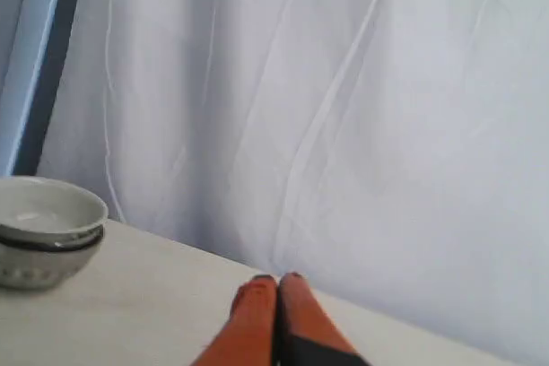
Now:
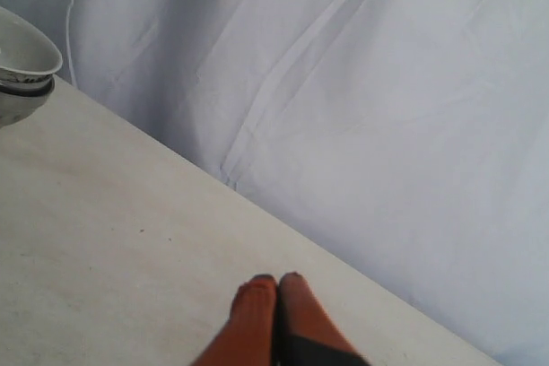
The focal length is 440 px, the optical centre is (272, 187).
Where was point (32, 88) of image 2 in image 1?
[86, 240]
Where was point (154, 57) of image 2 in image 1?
[187, 178]
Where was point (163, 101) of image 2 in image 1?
[204, 214]
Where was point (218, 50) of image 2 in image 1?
[241, 156]
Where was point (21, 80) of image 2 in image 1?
[76, 237]
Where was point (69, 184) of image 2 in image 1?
[133, 318]
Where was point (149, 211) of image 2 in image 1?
[211, 324]
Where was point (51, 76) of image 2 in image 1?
[100, 226]
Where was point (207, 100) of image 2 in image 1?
[243, 202]
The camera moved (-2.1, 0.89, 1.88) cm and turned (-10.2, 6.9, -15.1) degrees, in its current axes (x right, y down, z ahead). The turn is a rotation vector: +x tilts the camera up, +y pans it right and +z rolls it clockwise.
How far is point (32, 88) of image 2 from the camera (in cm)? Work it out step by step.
Same point in image 1: (86, 240)
Lens distortion: small
With the camera's turn undone = (86, 240) rotated by (10.2, -6.9, 15.1) degrees = (22, 102)
Disparity in y = 102 - 88 = 14 px
Pixels from centre = 102 - 187 = -85 px
Depth = (focal length × move down - pixels from centre × move ahead) / disparity = (440 × 0.89 - (-85) × 1.88) / 14 = (391.6 - (-159.8)) / 14 = 551.4 / 14 = 39.4 cm
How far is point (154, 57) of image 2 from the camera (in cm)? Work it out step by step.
Same point in image 1: (187, 178)
Lens distortion: small
With the camera's turn undone = (187, 178) rotated by (10.2, -6.9, 15.1) degrees = (144, 67)
Disparity in x = 144 - 154 = -10 px
Pixels from centre = 144 - 272 = -128 px
Depth = (focal length × move right - pixels from centre × move ahead) / disparity = (440 × (-2.1) - (-128) × 1.88) / (-10) = (-924 - (-240.64)) / (-10) = -683.36 / (-10) = 68.3 cm
